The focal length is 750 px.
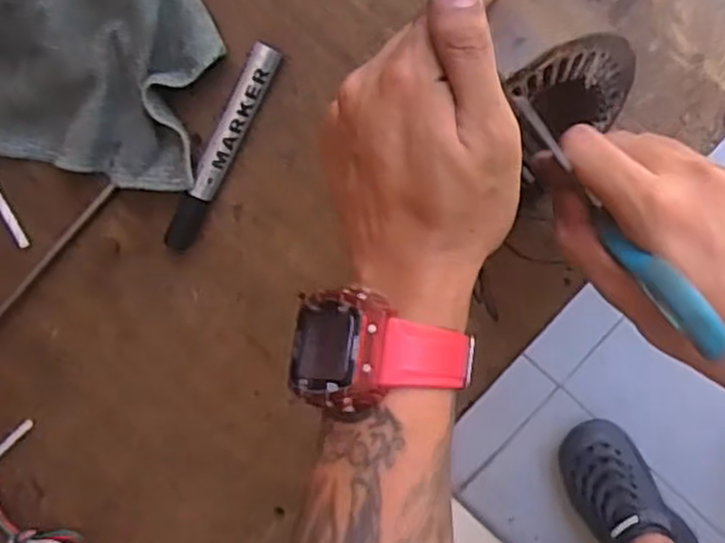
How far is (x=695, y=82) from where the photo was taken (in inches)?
14.75

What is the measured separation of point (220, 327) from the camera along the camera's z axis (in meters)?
0.49

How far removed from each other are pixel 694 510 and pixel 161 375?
84.0 centimetres

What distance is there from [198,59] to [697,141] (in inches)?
11.48

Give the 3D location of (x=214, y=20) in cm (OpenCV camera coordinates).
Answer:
(-8.5, -15.1, 45.6)

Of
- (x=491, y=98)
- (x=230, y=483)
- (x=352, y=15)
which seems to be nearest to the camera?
(x=491, y=98)

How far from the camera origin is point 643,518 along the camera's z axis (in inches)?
37.92

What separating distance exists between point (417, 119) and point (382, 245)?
53mm

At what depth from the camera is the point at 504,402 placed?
43.94 inches

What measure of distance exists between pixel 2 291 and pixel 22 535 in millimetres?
162

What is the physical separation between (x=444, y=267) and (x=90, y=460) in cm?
34.4

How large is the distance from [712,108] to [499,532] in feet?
2.94

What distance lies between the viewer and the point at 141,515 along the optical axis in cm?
53.5

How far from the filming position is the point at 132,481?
534 mm

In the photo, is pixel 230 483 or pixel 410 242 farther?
pixel 230 483

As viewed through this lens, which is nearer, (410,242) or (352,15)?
(410,242)

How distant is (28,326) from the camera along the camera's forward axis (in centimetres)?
53.7

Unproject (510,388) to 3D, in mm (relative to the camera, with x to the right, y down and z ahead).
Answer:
(223, 170, 1103)

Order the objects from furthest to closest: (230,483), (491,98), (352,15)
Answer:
(230,483), (352,15), (491,98)

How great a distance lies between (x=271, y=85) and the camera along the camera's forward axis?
452 mm

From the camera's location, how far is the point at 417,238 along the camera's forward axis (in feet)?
0.95

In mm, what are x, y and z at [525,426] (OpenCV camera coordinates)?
(247, 229, 1113)

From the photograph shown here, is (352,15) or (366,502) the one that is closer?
(366,502)
